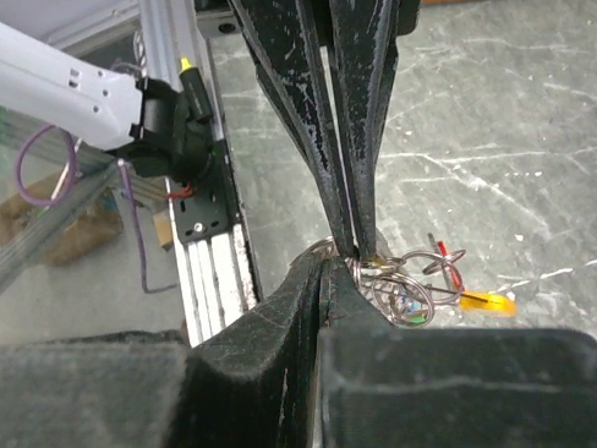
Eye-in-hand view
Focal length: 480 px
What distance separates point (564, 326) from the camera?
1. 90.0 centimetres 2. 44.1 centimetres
2
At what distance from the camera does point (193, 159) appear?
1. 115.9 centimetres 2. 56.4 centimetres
2
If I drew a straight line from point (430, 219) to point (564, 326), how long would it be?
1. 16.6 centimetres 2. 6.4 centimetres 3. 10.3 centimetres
1
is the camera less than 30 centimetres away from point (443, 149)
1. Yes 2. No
2
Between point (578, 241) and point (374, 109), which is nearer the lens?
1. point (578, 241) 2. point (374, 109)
2
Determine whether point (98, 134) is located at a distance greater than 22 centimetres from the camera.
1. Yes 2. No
1
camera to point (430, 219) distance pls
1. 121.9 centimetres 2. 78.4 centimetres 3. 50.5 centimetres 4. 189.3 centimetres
3
